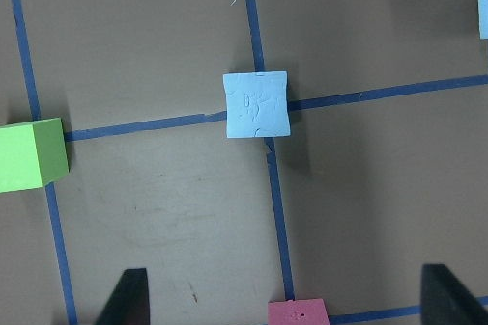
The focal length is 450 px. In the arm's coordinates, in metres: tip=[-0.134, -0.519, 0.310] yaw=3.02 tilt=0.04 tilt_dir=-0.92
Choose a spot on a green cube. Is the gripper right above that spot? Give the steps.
Green cube: pixel (19, 156)
Going straight down, the gripper lands at: (267, 146)
Offset right in the image ≈ -0.237 m
Offset up in the image ≈ -0.002 m
Image right, in the arm's axes = (cos(yaw), sin(yaw)) = (cos(3.02), sin(3.02)) = (-0.993, 0.121)
Image up, in the arm's axes = (-sin(yaw), cos(yaw)) = (-0.121, -0.993)
Move = offset right · image right + offset up · image up = -0.237 · (-0.993, 0.121) + (-0.002) · (-0.121, -0.993) = (0.236, -0.027) m
Target = tip + move = (-0.134, -0.519) + (0.236, -0.027) = (0.102, -0.546) m
Length of the move = √(0.236² + (-0.027)²) = 0.238 m
Lined up (within 0.02 m)? 0.238 ≥ 0.02, so no
